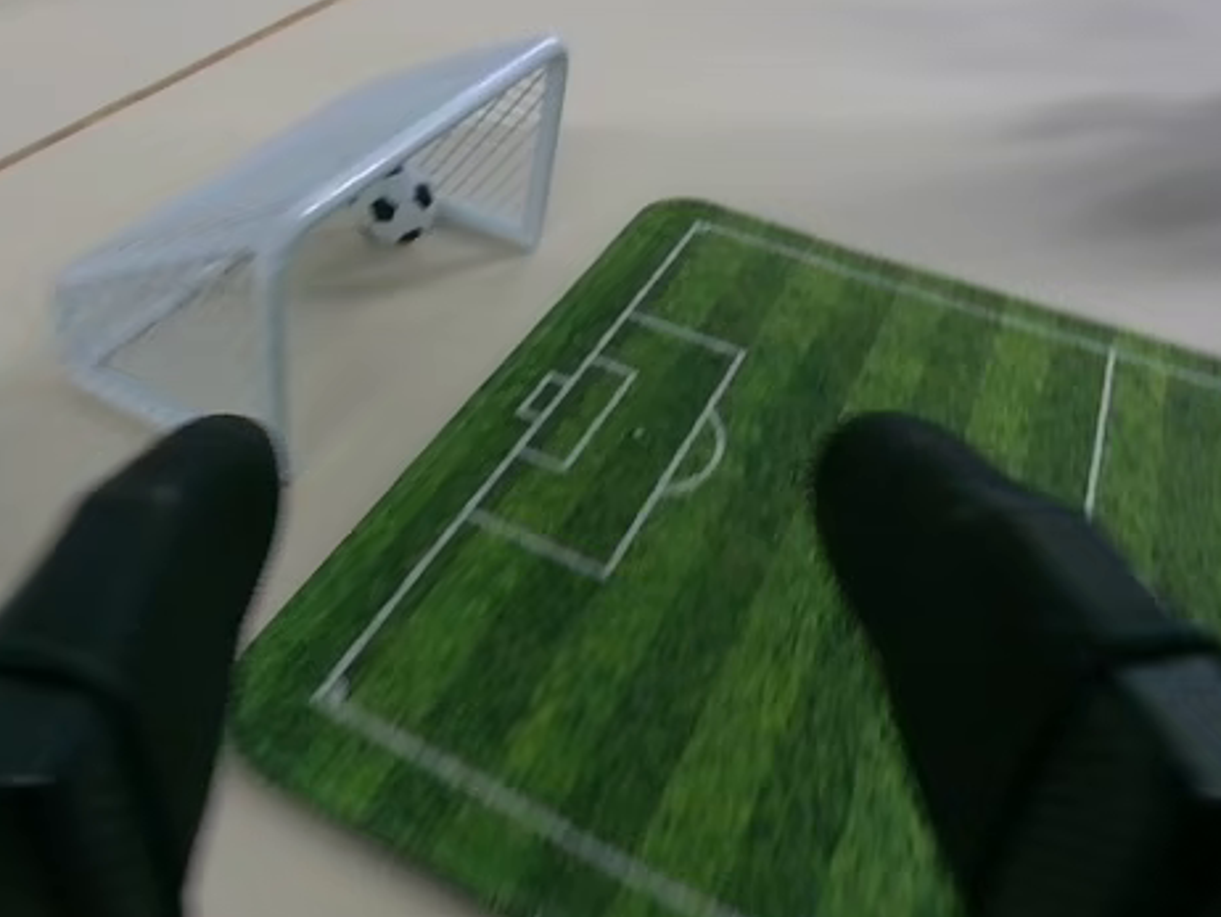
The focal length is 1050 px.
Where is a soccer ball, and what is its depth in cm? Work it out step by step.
Location: (400, 207)
Endpoints: (365, 231), (428, 188)
Apparent size = sqrt((428 - 365)^2 + (231 - 188)^2) = 76 px
Real size ≈ 2.1 cm
Distance from the camera = focal length * real size / apparent size = 1050 * 2.1 / 76 = 29.0 cm
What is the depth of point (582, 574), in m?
0.20
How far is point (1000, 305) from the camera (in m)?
0.27
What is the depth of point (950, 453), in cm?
8.9
